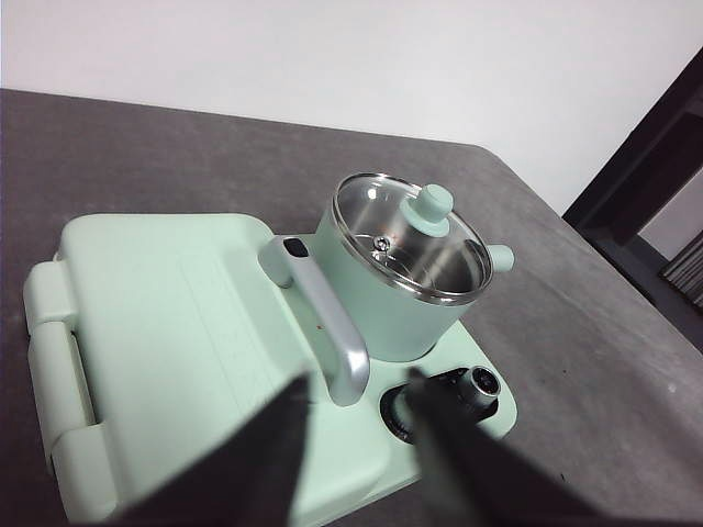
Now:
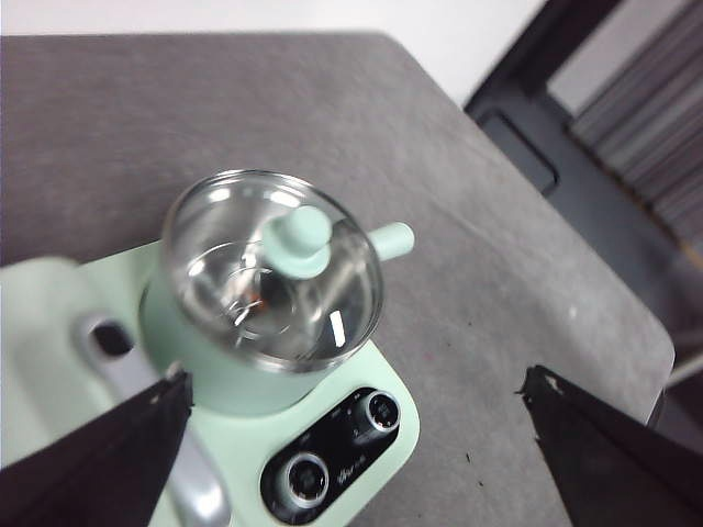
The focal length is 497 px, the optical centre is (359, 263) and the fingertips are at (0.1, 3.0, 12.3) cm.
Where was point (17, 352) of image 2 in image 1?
[228, 257]
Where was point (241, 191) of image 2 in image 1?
[382, 195]
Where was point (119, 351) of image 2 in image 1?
[300, 255]
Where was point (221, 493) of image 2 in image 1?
[365, 357]
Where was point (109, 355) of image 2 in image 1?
[293, 256]
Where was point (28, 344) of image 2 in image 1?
[233, 253]
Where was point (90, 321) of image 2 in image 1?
[281, 238]
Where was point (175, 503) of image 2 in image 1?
[326, 369]
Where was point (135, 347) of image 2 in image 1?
[311, 257]
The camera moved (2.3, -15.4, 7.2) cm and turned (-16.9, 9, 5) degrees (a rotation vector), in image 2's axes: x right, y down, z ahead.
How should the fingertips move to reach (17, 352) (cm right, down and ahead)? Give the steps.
Match in image 1: (228, 257)
Lens distortion: small
Corrected for the turn = (228, 257) rotated by (16.9, -9, -5) degrees = (124, 117)
Shift in y = 117 - 352 = -235 px
Pixels from centre = 117 - 263 = -146 px
Depth = (focal length * move down - pixels from centre * move ahead) / shift = (497 * (-15.4) - (-146) * 7.2) / (-235) = (-7653.8 - (-1051.2)) / (-235) = -6602.6 / (-235) = 28.1 cm
Right of the camera = (x - centre x) * depth / focal length = (17 - 359) * 28.1 / 497 = -19.3 cm
Down from the camera = (y - centre y) * depth / focal length = (352 - 263) * 28.1 / 497 = 5.0 cm
From the fingertips = (right, down, depth) - fingertips = (-19.3, 5.0, 28.1) - (0.1, 3.0, 12.3) = (-19.4, 2.0, 15.8) cm
Between the fingers? no
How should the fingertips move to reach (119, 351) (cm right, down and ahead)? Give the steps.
Match in image 1: (300, 255)
Lens distortion: small
Corrected for the turn = (300, 255) rotated by (16.9, -9, -5) degrees = (206, 110)
Shift in y = 110 - 351 = -241 px
Pixels from centre = 110 - 263 = -153 px
Depth = (focal length * move down - pixels from centre * move ahead) / shift = (497 * (-15.4) - (-153) * 7.2) / (-241) = (-7653.8 - (-1101.6)) / (-241) = -6552.2 / (-241) = 27.2 cm
Right of the camera = (x - centre x) * depth / focal length = (119 - 359) * 27.2 / 497 = -13.1 cm
Down from the camera = (y - centre y) * depth / focal length = (351 - 263) * 27.2 / 497 = 4.8 cm
From the fingertips = (right, down, depth) - fingertips = (-13.1, 4.8, 27.2) - (0.1, 3.0, 12.3) = (-13.2, 1.8, 14.9) cm
Between the fingers? no
